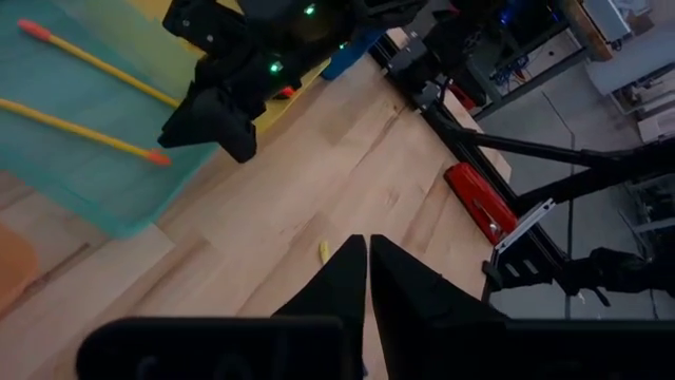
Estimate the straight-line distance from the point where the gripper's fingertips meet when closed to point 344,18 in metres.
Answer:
0.231

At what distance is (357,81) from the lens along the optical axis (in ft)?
2.085

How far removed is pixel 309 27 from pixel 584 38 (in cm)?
256.9

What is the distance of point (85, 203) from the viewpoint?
1.007 ft

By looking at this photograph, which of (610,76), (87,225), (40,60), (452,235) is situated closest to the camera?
(87,225)

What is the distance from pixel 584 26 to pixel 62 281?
2.747 metres

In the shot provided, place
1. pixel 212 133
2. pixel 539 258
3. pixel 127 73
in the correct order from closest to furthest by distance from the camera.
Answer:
pixel 212 133 → pixel 127 73 → pixel 539 258

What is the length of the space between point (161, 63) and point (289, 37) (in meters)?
0.177

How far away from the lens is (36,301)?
0.265m

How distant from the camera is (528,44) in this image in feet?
10.448

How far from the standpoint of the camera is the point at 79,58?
1.146 feet

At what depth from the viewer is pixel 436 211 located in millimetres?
631

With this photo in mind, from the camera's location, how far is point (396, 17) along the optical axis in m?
0.278

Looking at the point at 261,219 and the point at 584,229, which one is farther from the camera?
the point at 584,229

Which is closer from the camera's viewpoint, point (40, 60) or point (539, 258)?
point (40, 60)

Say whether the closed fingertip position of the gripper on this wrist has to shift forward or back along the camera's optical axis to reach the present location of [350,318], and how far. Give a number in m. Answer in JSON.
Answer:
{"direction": "back", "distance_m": 0.049}

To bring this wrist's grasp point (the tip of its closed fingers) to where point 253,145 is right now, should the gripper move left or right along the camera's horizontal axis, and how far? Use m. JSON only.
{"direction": "left", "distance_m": 0.079}

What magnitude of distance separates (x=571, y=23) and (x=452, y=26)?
2166mm

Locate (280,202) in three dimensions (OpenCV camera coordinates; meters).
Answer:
(-0.076, 0.011, 0.434)

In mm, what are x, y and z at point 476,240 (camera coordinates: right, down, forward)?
(270, 92, 675)

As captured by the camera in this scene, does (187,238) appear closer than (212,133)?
No

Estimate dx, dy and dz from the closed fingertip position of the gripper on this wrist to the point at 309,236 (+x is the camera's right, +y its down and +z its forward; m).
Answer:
(-0.049, 0.037, 0.332)

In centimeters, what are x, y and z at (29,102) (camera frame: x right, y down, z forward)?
(-28.4, -8.3, 30.8)

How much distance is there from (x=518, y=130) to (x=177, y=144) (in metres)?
3.717

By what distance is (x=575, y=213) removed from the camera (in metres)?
3.517

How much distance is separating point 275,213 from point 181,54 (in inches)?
7.96

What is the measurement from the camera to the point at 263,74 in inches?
11.44
